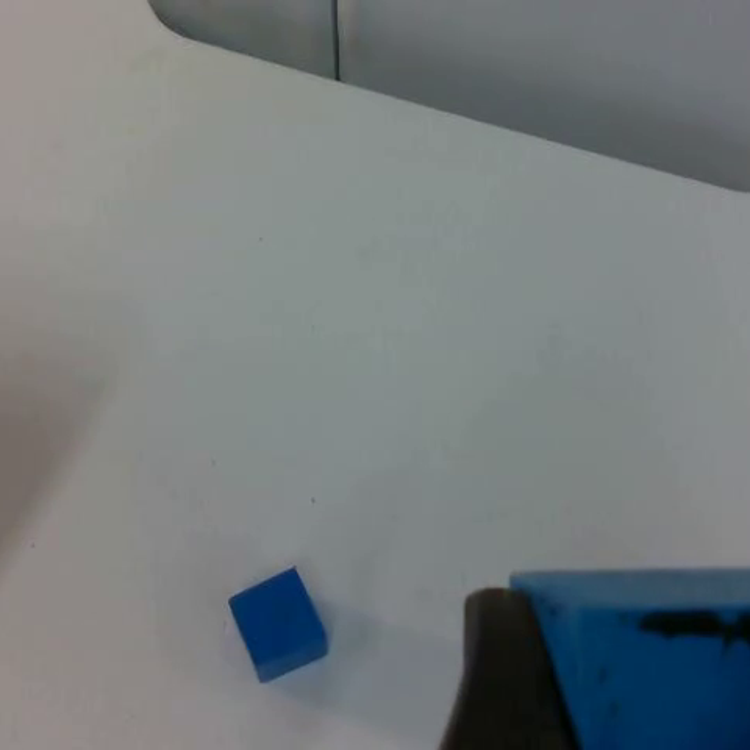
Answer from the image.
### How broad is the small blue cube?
0.030 metres

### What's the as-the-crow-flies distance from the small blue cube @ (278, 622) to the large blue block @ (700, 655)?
0.292 metres

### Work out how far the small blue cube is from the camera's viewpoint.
0.362 metres

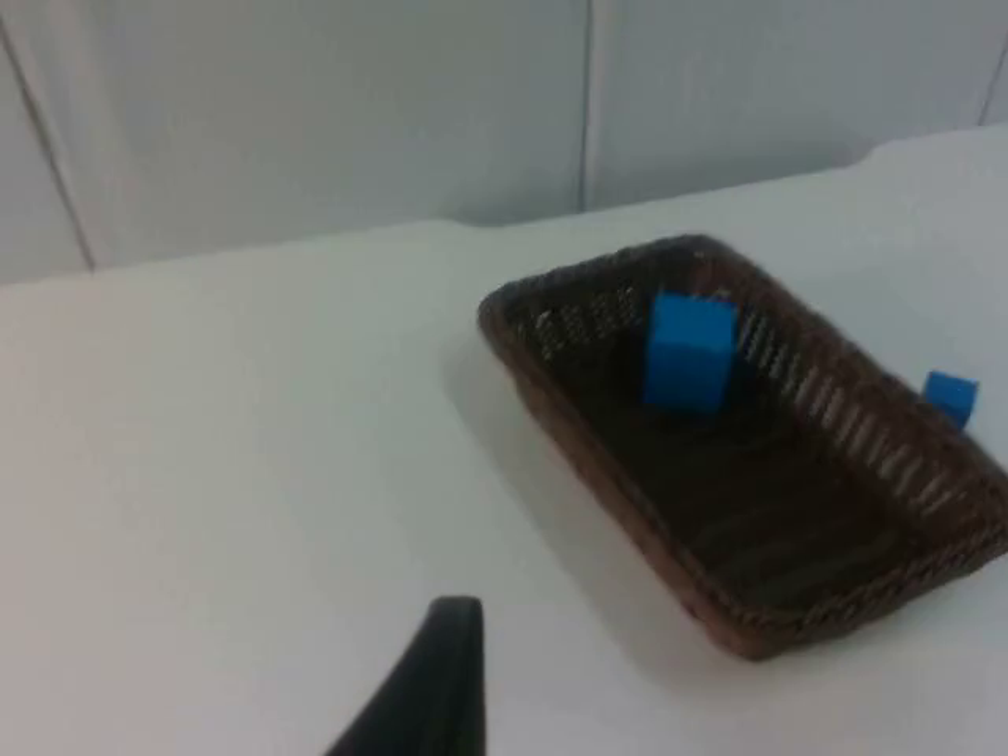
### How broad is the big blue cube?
0.053 metres

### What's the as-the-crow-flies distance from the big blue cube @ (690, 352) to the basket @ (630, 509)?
0.128 metres

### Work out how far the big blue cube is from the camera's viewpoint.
0.574 metres

